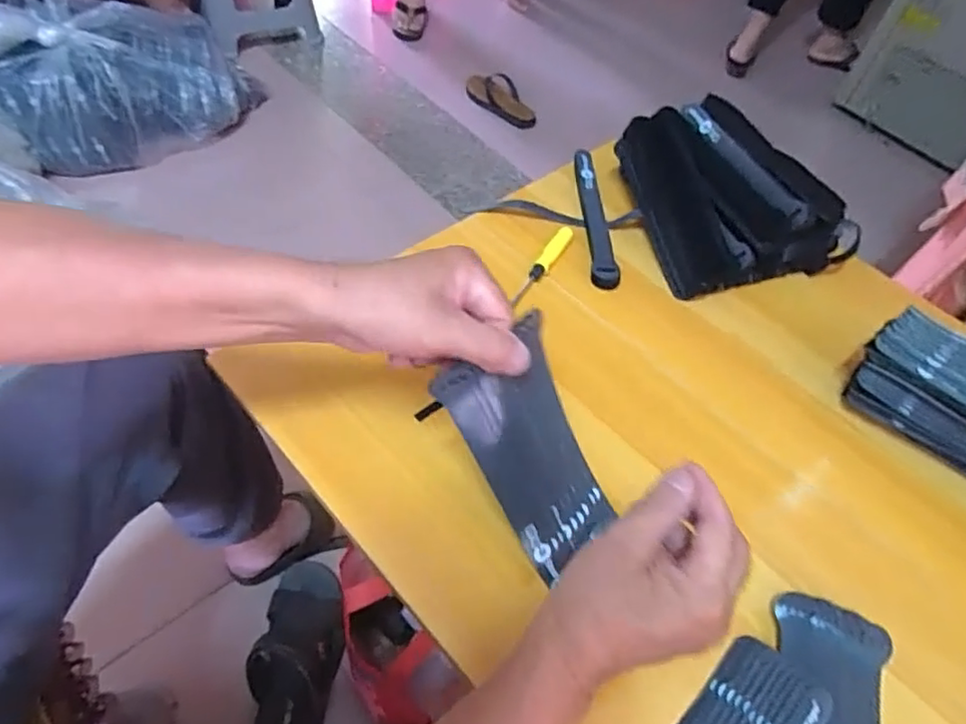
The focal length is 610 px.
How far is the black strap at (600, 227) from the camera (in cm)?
65.3
